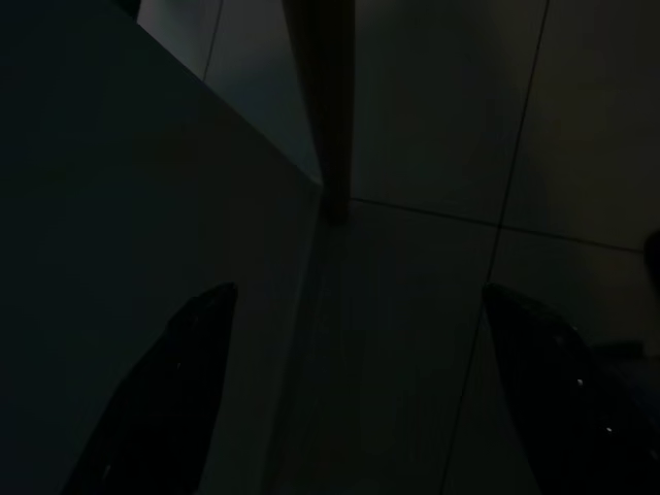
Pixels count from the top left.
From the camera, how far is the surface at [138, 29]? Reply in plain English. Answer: The depth of the surface at [138, 29] is 26.7 cm.
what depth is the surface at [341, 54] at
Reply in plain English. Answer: From where the picture was taken, the surface at [341, 54] is about 34.8 cm away.
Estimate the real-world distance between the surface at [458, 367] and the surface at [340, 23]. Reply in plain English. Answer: Measured in 3D, the distance from the surface at [458, 367] to the surface at [340, 23] is 55.2 cm.
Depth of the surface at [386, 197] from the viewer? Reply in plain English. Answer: Looking through the camera, the surface at [386, 197] is about 72.2 cm away.
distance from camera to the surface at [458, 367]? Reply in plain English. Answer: The distance from the camera to the surface at [458, 367] is 67.8 cm.
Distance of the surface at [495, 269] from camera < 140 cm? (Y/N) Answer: Y
